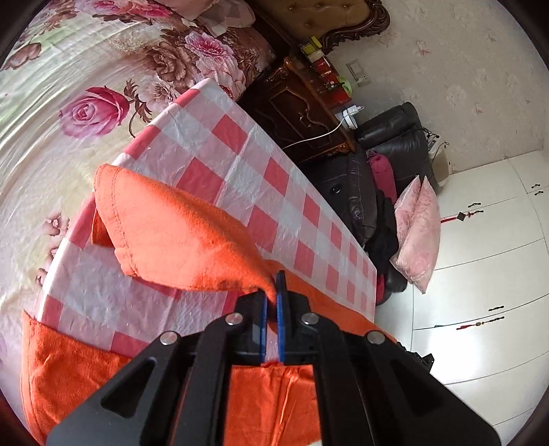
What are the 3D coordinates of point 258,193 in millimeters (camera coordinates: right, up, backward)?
(-23, 50, -323)

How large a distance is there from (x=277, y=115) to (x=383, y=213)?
0.667 metres

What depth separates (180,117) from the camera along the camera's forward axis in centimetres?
23.7

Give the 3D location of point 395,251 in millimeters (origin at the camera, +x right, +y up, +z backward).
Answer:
(602, -130, -920)

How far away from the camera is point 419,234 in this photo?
909mm

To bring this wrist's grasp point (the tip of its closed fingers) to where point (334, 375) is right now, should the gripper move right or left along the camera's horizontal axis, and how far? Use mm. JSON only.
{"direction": "right", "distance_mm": 18}

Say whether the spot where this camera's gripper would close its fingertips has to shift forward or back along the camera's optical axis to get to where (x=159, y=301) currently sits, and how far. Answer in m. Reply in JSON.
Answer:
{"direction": "forward", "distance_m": 0.049}

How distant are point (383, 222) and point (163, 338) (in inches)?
39.05

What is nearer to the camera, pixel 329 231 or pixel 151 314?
pixel 151 314

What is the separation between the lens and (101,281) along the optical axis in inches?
5.49

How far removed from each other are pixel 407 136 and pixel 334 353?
129.1 cm

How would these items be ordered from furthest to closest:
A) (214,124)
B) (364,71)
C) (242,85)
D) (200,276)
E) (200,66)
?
(364,71) > (242,85) > (200,66) > (214,124) > (200,276)

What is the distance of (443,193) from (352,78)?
1.145 meters

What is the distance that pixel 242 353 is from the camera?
0.213ft

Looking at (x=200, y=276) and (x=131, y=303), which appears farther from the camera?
(x=131, y=303)

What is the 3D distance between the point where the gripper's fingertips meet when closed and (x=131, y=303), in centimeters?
14.2

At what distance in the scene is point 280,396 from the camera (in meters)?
0.250

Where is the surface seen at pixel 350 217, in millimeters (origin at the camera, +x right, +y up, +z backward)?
(295, 32, -779)

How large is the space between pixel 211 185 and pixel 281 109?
74.9cm

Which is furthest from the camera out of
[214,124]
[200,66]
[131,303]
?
[200,66]

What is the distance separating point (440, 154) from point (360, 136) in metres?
0.582

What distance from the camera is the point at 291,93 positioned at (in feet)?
2.508

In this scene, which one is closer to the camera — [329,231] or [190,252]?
[190,252]

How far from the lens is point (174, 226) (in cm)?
11.3

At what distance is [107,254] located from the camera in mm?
150

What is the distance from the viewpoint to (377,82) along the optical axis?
949 mm

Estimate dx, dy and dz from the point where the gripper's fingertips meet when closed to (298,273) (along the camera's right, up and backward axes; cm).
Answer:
(4.2, -4.7, -22.2)
